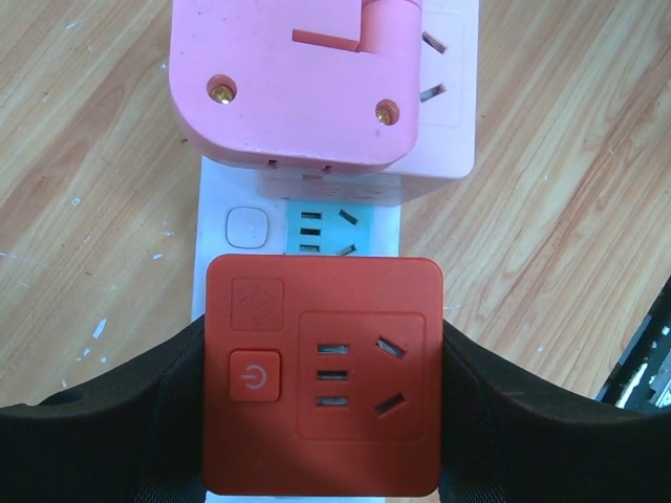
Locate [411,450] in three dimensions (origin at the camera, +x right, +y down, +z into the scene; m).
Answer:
(0.018, 0.048, 0.109)

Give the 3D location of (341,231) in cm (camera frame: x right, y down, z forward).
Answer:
(0.2, -0.8, 17.4)

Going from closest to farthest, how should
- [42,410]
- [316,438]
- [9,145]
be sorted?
[42,410] → [316,438] → [9,145]

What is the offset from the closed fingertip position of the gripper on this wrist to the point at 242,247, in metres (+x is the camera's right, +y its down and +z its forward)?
(-0.031, -0.021, 0.018)

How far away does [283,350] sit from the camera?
108 millimetres

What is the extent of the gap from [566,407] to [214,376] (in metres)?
0.075

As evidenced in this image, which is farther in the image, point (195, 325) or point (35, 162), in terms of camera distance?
point (35, 162)

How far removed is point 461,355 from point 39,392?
0.175m

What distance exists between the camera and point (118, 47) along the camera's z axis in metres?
0.192

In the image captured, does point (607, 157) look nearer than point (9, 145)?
No

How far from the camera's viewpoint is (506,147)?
8.69 inches

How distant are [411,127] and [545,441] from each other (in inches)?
2.72

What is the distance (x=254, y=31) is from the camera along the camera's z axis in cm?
9.2

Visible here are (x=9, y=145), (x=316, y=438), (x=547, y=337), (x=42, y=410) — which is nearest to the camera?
(x=42, y=410)

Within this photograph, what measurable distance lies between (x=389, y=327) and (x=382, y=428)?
0.96 inches

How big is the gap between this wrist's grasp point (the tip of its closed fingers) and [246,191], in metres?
0.056

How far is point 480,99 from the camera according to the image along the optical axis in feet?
0.719

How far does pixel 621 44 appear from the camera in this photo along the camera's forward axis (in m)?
0.233

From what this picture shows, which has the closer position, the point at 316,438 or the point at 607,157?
the point at 316,438

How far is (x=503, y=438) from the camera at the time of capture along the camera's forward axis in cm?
7.6

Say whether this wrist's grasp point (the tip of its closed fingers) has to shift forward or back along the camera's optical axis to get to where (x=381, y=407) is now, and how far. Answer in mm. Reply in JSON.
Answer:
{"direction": "back", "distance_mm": 41}

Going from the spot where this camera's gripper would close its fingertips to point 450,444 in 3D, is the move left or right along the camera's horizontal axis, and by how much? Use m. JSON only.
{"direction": "right", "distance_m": 0.031}

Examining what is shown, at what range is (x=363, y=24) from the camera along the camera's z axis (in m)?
0.101

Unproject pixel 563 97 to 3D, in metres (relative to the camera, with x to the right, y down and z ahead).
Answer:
(0.114, -0.077, 0.227)

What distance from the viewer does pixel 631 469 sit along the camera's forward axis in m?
0.049

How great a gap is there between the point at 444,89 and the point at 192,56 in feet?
0.217

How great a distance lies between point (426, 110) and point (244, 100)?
5.1cm
